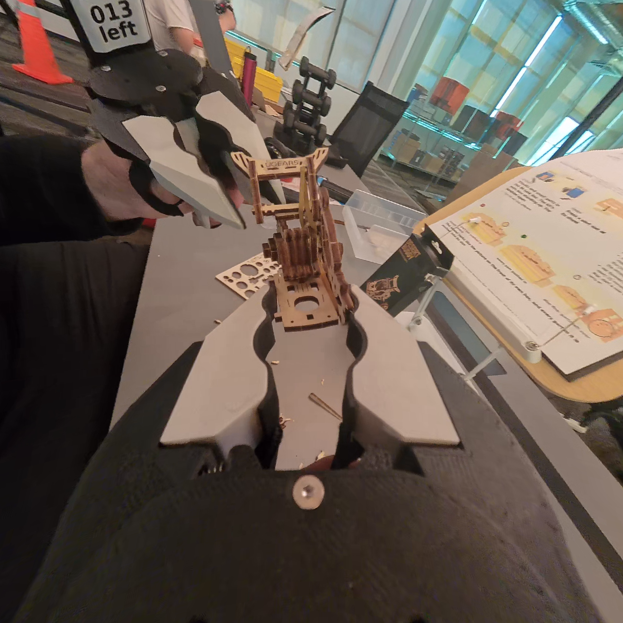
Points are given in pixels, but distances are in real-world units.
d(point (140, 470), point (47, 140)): 33cm
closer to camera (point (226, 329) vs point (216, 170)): Point (226, 329)
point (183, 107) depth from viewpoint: 18cm
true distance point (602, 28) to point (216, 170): 669cm
